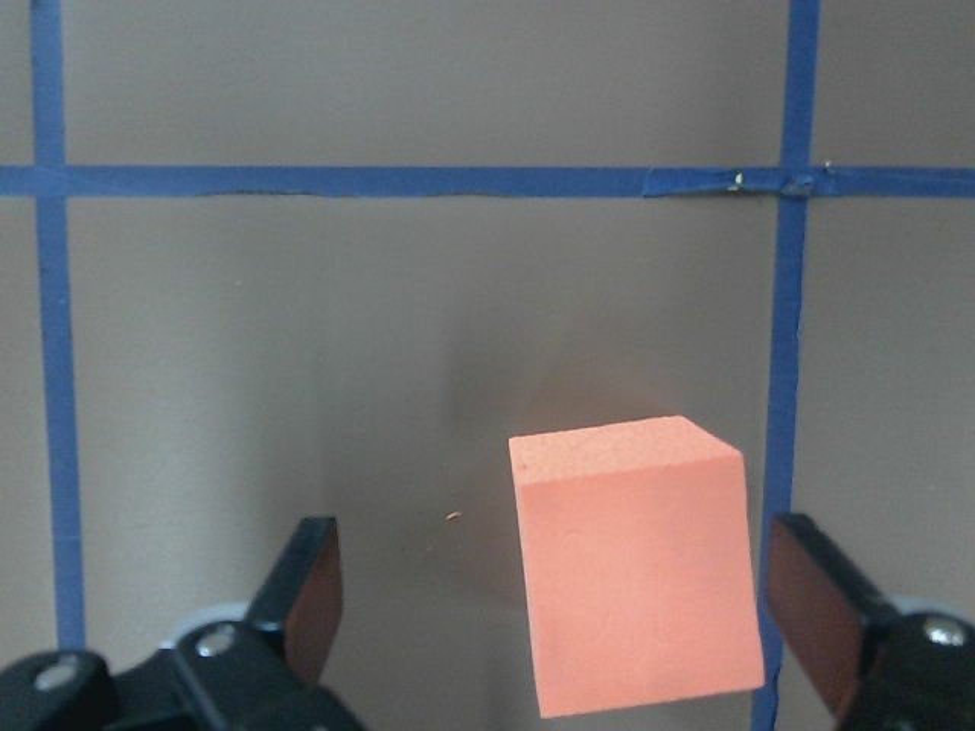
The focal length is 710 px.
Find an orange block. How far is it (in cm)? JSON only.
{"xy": [631, 509], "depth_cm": 18.2}
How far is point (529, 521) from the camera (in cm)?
18.2
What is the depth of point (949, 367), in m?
0.242
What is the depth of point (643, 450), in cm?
20.1
